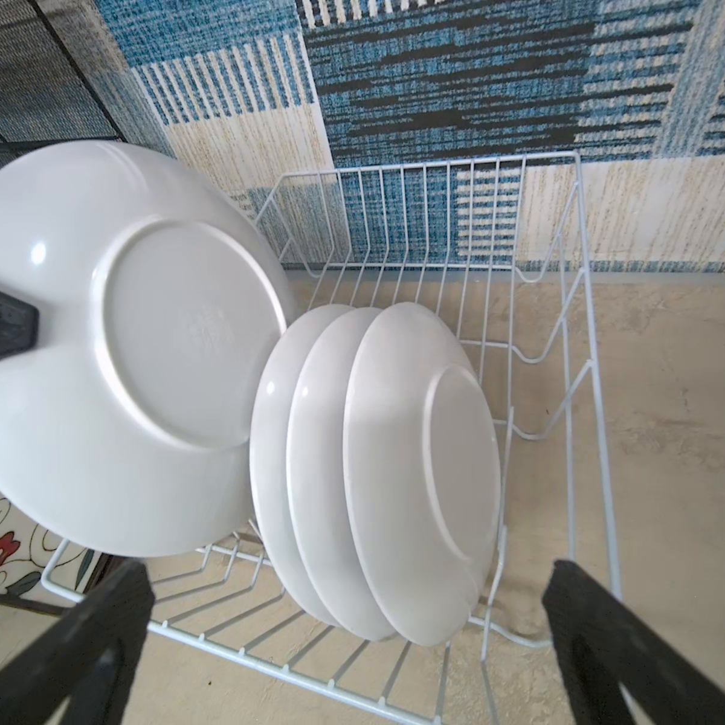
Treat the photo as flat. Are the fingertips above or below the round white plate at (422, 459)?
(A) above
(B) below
B
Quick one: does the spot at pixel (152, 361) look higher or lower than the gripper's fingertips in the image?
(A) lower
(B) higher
B
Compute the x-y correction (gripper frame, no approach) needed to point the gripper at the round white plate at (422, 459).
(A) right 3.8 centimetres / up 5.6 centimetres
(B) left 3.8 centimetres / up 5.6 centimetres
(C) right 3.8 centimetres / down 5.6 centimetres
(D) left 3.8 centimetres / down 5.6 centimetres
C
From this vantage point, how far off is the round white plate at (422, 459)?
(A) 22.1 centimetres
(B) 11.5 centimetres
A
